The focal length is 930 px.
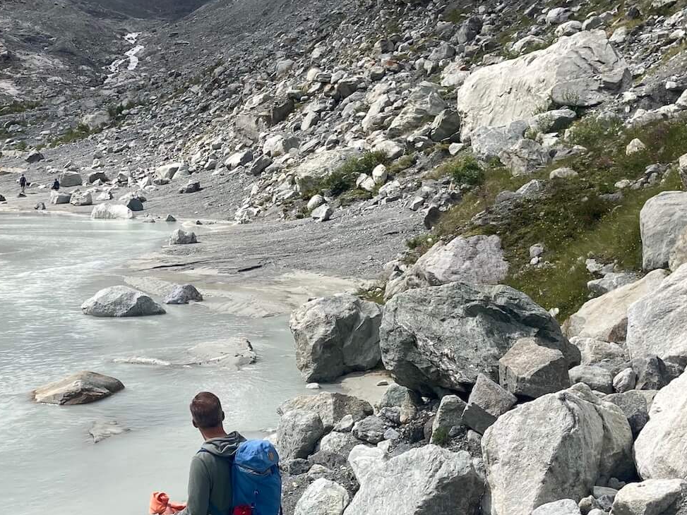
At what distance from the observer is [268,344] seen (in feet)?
63.3

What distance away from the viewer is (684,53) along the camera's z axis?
24573 millimetres

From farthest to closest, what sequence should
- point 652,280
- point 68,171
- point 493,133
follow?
point 68,171, point 493,133, point 652,280

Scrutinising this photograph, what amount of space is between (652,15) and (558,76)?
7.52 m

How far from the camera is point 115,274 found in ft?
95.3

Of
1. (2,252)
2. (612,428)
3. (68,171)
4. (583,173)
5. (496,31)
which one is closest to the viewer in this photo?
(612,428)

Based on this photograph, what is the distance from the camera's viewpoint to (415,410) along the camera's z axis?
11796 millimetres

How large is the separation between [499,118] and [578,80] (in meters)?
4.00

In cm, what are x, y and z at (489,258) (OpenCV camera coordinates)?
(271, 4, 1760)

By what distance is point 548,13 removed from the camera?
4189 centimetres

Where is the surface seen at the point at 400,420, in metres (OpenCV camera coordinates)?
(0.71, 2.05, 11.62)

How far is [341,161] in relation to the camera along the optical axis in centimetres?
3557

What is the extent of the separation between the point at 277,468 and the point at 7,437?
8287 mm

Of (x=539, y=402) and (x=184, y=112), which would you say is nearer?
(x=539, y=402)

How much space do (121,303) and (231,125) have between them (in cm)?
3215

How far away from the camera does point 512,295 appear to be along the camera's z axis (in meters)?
12.0

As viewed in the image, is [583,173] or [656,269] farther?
[583,173]

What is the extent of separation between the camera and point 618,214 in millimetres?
16737

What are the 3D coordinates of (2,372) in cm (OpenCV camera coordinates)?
(-665, 223, 1765)

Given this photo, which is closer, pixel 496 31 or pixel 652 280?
pixel 652 280

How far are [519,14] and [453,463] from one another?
1576 inches

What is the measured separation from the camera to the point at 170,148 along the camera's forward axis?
59.4 meters

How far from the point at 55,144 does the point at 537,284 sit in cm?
6582
